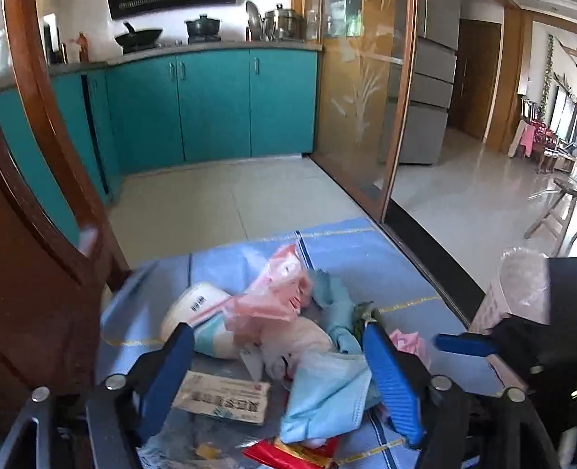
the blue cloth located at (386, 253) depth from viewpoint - 40.4 cm
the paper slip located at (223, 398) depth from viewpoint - 21.0 cm
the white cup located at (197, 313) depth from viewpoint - 26.9 cm
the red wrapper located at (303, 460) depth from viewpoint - 14.7 cm
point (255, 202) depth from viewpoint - 138.8 cm
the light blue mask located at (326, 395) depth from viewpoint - 16.6 cm
